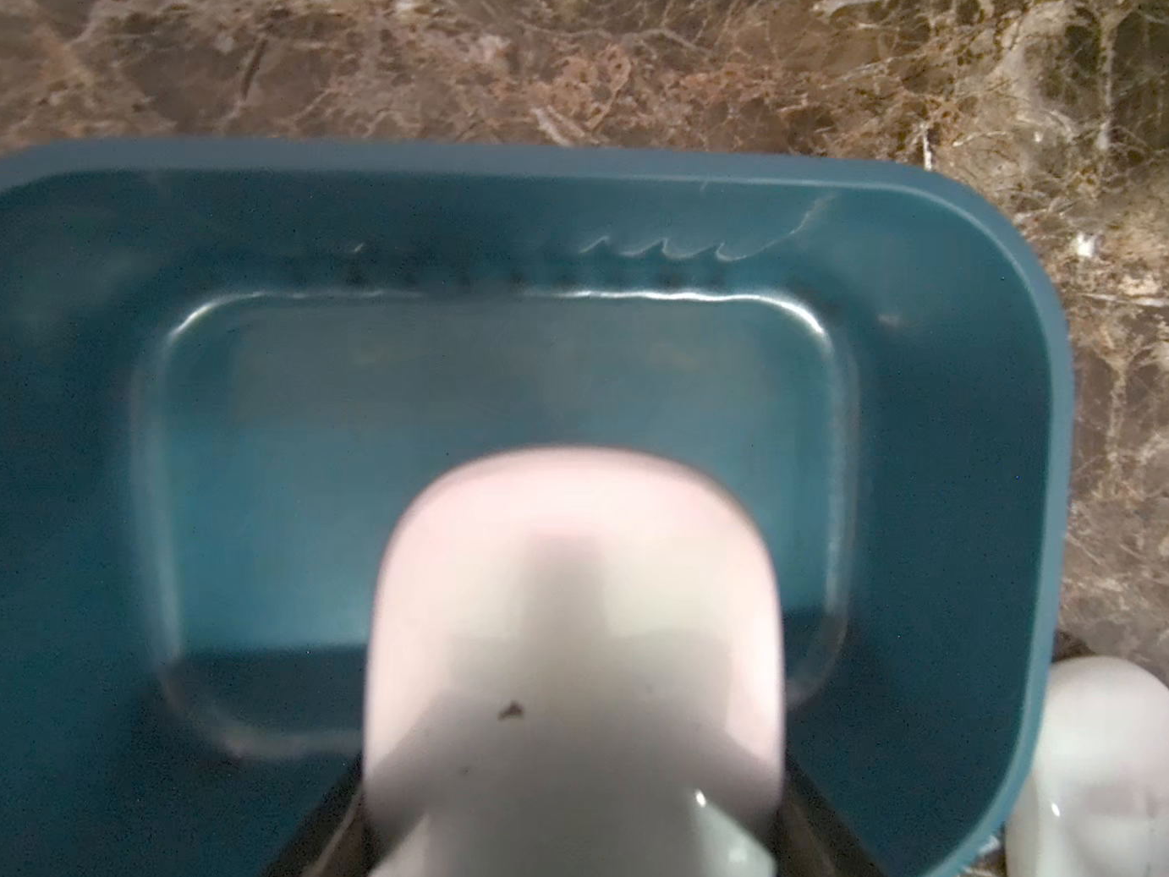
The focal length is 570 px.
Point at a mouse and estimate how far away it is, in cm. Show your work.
Location: (571, 626)
Opposite edges: (365, 701), (782, 701)
Span in pixels = 782 - 365 = 417 px
Physical span ≈ 5.3 cm
Distance = focal length · physical span / span in pixels = 570 · 5.3 / 417 = 7.2 cm
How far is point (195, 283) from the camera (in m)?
0.15
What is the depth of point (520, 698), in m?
0.07
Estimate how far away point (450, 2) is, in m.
0.16
